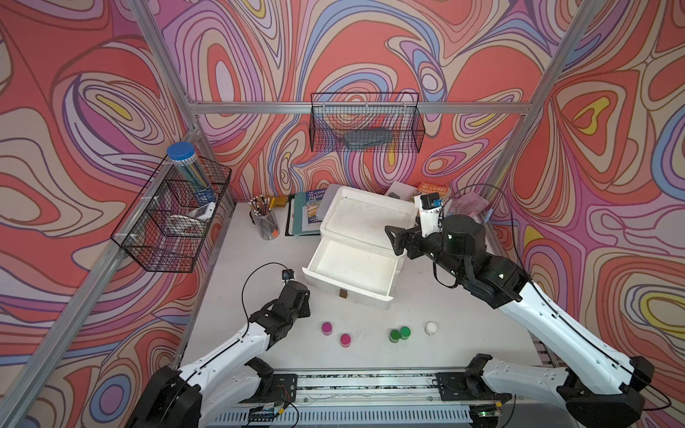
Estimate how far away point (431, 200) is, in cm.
53.7
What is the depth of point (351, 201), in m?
0.894
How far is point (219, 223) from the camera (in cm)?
115.8
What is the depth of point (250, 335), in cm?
55.5
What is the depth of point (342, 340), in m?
0.808
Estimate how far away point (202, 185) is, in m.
0.794
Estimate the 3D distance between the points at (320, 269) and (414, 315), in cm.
35.9
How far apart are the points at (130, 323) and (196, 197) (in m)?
0.379
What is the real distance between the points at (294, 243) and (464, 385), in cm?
75.0
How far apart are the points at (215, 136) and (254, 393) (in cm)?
88.3
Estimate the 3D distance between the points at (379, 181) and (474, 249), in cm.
78.5
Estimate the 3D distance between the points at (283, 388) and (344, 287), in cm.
33.9
